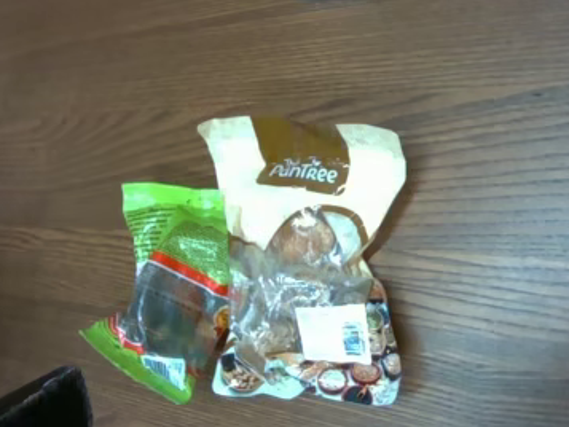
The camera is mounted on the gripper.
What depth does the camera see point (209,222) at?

About 43 centimeters from the camera.

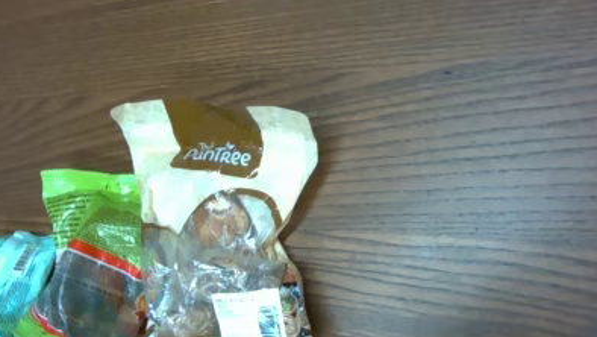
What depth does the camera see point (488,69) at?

About 34 centimeters from the camera.

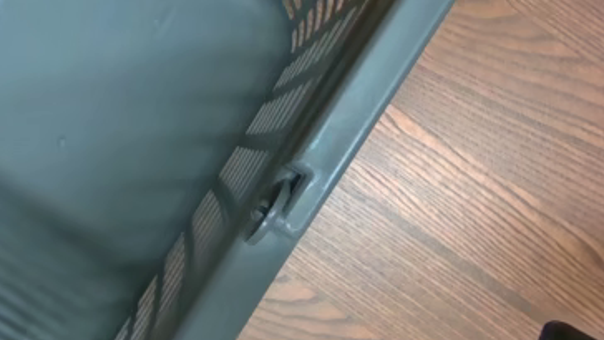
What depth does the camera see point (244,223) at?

About 17 centimeters from the camera.

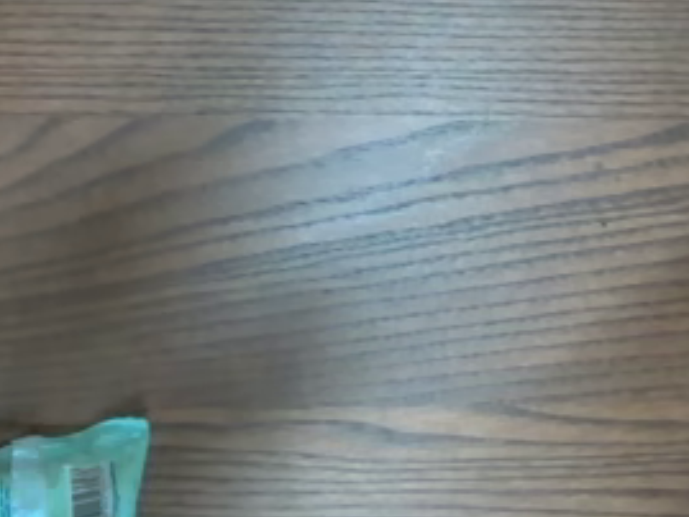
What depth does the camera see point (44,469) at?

About 31 centimeters from the camera.

